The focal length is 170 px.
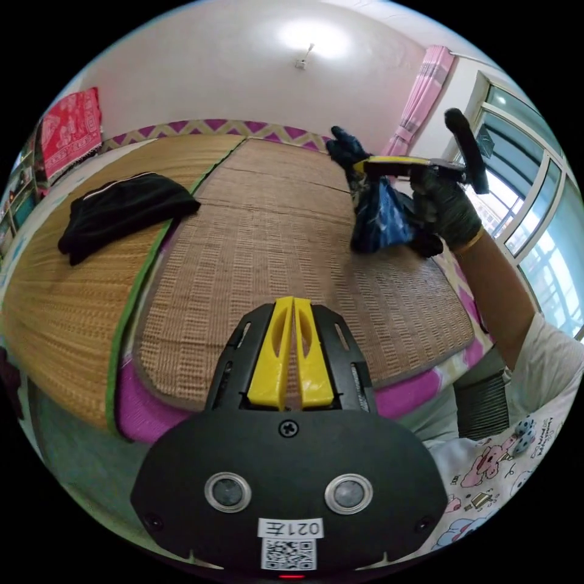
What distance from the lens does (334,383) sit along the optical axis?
0.067m

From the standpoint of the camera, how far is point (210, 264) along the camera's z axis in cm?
28.8

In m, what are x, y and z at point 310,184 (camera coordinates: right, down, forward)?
(0.072, -0.503, 0.666)

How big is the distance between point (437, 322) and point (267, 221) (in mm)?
539

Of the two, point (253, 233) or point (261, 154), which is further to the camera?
point (261, 154)

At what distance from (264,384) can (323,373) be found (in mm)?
26

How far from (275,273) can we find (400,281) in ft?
1.127

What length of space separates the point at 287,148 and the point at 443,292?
1.590 m

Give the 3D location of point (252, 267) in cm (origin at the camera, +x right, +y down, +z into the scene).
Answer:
(-7.8, -5.5, 31.2)

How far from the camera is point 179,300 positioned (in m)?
0.234

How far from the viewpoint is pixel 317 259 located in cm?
37.1

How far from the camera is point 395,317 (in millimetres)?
336

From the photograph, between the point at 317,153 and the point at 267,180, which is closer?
the point at 267,180

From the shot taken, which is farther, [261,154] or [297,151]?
[297,151]

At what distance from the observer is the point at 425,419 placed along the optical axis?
225mm

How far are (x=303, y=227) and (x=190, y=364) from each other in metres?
0.399

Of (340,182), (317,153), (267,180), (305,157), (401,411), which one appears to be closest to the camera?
(401,411)

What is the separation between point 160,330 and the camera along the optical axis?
0.649 ft

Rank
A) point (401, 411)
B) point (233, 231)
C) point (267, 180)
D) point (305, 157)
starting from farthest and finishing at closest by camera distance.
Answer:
point (305, 157)
point (267, 180)
point (233, 231)
point (401, 411)

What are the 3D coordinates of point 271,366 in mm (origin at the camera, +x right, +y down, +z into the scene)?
(-10, 32, 74)

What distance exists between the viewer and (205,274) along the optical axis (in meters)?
0.274

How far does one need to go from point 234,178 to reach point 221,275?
1.526 ft

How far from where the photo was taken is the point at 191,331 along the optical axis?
215 millimetres
